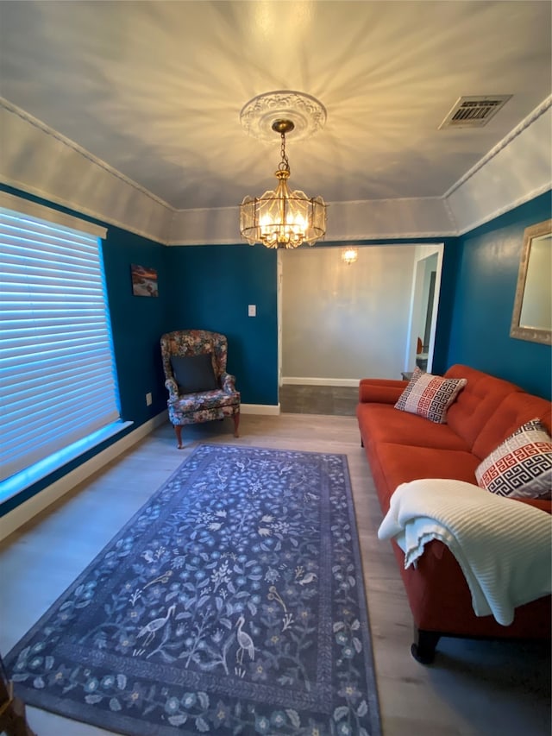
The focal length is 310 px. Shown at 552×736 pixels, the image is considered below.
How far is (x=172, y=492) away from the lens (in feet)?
7.55

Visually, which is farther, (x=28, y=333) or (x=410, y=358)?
(x=410, y=358)

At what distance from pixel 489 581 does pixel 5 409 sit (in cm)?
258

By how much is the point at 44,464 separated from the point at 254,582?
5.72 ft

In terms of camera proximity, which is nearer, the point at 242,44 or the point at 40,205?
the point at 242,44

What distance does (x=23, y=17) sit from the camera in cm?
114

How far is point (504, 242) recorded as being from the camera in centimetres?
238

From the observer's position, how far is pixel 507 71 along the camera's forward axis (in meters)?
1.39

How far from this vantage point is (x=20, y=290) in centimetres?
197

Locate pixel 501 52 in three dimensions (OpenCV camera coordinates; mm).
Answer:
(954, -1335, 1295)

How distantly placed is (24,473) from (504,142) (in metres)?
3.84

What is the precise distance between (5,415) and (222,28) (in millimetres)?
2297

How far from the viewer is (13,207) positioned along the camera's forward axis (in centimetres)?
187

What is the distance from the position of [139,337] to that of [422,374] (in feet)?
9.32

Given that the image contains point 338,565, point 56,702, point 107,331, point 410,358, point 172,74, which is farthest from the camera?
point 410,358

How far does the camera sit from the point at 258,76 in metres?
1.42

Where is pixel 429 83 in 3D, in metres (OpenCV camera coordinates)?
(0.74, -1.37, 1.47)

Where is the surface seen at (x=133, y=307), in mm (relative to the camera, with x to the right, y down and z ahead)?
(-1460, -617, 3131)

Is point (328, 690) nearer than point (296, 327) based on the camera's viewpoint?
Yes

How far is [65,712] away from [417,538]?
1.39 m

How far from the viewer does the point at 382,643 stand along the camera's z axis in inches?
51.2

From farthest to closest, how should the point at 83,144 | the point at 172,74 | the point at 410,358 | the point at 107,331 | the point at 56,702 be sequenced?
the point at 410,358, the point at 107,331, the point at 83,144, the point at 172,74, the point at 56,702

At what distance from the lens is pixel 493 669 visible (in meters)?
1.20
